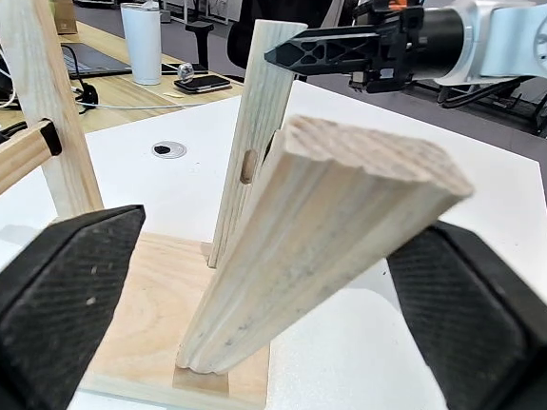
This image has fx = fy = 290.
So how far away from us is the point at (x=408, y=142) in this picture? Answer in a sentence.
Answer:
The distance between the lens and the point at (x=408, y=142) is 6.3 centimeters.
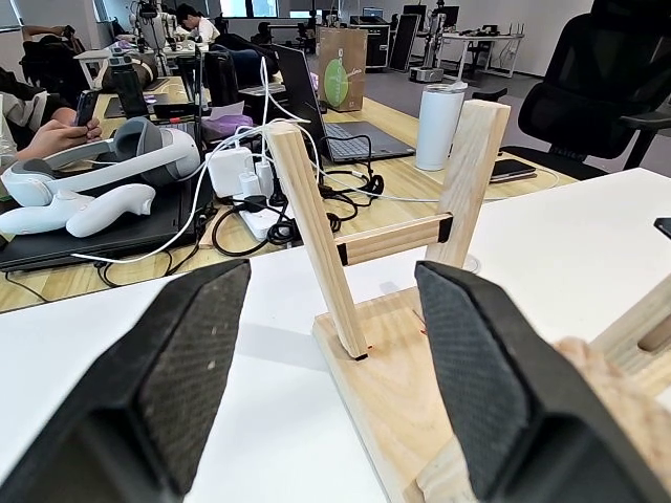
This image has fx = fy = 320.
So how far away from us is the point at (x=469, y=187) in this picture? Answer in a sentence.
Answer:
The distance between the lens and the point at (x=469, y=187) is 24.5 centimeters.
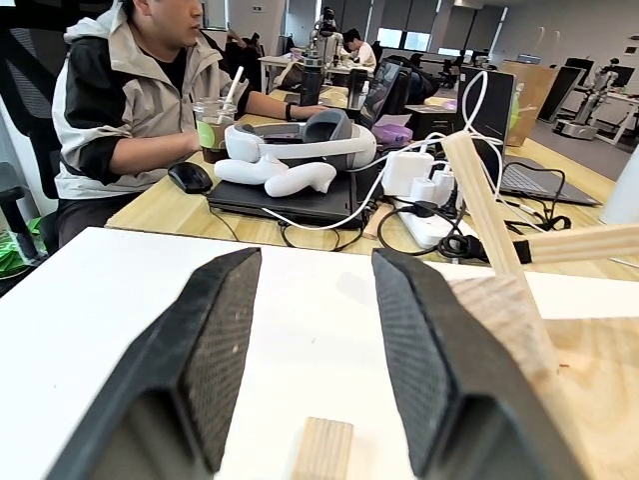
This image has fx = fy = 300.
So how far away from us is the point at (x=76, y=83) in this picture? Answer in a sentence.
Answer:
The distance between the lens and the point at (x=76, y=83) is 71.2 centimeters.
